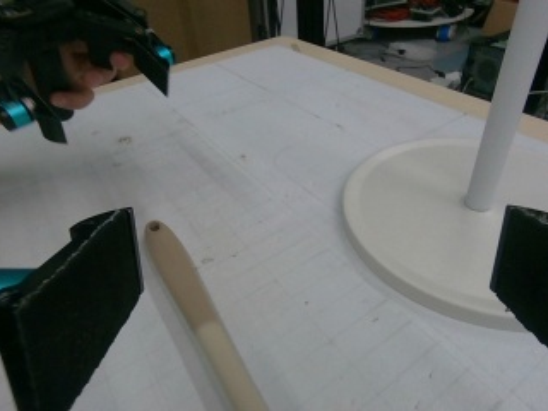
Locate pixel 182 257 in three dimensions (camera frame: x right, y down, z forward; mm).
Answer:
(-66, 38, 268)

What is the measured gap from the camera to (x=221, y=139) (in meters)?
0.427

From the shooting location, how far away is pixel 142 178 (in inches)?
14.78

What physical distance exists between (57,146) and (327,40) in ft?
7.162

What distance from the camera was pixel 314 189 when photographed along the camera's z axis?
0.339 metres

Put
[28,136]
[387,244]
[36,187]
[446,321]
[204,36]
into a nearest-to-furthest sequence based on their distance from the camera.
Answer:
[446,321]
[387,244]
[36,187]
[28,136]
[204,36]

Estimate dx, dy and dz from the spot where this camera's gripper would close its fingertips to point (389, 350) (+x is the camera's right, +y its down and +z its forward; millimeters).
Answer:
(58, 77, 102)

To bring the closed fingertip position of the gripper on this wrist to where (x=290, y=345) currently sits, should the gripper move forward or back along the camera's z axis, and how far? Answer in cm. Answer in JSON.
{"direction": "forward", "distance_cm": 11.0}

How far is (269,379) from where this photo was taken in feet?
0.678

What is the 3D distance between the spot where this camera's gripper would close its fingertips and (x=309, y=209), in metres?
0.206

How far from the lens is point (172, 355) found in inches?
8.79

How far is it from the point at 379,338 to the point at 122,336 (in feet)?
0.523

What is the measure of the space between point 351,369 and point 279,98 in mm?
378

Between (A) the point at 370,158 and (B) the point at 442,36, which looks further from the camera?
(B) the point at 442,36

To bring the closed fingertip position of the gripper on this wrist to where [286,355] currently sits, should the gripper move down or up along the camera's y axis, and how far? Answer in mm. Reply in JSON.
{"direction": "down", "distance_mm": 81}

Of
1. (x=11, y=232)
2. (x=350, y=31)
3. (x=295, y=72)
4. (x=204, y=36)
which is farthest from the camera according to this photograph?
(x=350, y=31)

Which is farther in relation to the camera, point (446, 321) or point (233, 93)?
point (233, 93)

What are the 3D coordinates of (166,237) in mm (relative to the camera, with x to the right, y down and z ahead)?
(-81, 24, 284)

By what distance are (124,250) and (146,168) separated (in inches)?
12.97

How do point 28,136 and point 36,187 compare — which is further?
point 28,136

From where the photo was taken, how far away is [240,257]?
281mm

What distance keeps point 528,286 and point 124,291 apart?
8.7 cm

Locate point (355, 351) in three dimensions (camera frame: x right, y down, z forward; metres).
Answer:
(0.047, 0.085, 0.215)

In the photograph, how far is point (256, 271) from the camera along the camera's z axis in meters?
0.269

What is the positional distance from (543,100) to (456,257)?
1.559 meters

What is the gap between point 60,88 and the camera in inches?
11.17

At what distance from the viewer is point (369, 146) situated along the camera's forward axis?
1.269ft
